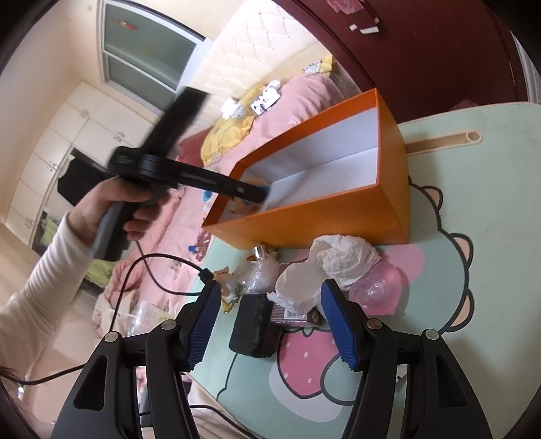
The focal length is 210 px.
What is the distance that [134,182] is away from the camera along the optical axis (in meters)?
0.170

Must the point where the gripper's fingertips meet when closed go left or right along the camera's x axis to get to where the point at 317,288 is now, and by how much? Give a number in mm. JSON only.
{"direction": "right", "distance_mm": 32}

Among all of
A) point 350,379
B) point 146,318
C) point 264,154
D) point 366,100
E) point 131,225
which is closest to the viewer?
point 350,379

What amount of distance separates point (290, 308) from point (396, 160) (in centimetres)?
13.2

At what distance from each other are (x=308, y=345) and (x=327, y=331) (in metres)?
0.020

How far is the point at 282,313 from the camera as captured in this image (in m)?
0.160

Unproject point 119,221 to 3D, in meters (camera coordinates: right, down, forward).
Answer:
(-0.160, -0.008, 0.178)

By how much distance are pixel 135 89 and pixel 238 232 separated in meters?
2.068

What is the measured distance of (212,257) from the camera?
37.3 cm

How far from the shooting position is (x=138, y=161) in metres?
0.150

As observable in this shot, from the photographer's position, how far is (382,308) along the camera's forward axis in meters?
0.112

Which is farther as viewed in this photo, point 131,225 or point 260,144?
point 260,144

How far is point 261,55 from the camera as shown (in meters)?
0.721

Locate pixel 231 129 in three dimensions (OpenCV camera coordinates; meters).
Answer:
(-0.180, -0.462, 0.874)

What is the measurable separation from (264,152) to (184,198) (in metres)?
1.250

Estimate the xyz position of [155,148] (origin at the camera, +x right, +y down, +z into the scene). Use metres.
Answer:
(-0.105, -0.075, 0.159)

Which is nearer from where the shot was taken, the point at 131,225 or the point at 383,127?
the point at 383,127

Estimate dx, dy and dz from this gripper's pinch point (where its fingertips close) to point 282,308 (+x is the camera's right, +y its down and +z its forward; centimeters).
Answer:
(0.9, 2.8, 3.4)

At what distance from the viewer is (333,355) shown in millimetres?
127

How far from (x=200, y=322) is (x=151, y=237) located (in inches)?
62.41

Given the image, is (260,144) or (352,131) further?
(260,144)

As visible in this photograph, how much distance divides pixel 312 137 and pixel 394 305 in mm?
200

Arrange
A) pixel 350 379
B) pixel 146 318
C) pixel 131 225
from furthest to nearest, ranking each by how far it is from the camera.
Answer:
pixel 146 318, pixel 131 225, pixel 350 379

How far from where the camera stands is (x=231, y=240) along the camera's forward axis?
10.67 inches

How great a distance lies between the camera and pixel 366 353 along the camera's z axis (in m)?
0.062

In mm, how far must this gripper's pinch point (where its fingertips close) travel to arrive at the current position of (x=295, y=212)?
55

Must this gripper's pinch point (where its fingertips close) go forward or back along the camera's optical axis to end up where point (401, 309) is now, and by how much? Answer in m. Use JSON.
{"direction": "back", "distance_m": 0.018}
